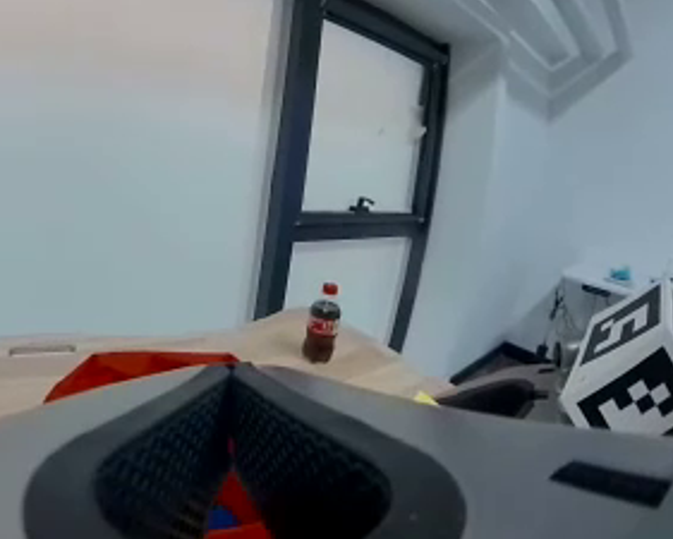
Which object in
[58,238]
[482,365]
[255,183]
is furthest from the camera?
[482,365]

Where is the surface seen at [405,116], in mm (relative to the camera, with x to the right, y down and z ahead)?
(341, -678, 1594)

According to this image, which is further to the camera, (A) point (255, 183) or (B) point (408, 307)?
(B) point (408, 307)

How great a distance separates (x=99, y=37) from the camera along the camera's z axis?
65.2 cm

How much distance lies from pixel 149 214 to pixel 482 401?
922 millimetres

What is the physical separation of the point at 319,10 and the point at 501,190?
4.022ft

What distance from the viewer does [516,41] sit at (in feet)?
5.249

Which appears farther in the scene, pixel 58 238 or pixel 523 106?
pixel 523 106

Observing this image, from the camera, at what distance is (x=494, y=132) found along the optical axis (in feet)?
5.176

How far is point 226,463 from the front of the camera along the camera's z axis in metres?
0.110

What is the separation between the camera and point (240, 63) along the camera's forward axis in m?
0.969

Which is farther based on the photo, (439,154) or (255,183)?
(439,154)

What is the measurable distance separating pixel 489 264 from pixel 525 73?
1025 mm

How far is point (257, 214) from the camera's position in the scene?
3.904 feet

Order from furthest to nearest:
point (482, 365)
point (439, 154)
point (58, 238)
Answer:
point (482, 365), point (439, 154), point (58, 238)

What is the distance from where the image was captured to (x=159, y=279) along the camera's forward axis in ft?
3.296

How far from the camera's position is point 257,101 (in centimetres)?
105.5

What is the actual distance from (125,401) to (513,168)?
2.091m

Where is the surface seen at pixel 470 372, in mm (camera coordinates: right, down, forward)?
(804, 617, 2246)

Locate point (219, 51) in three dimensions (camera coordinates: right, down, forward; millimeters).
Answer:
(-321, -644, 903)

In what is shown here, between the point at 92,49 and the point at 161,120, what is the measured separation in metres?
0.275

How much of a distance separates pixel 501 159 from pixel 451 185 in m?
0.273

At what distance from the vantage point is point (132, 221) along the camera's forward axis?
88.9 centimetres
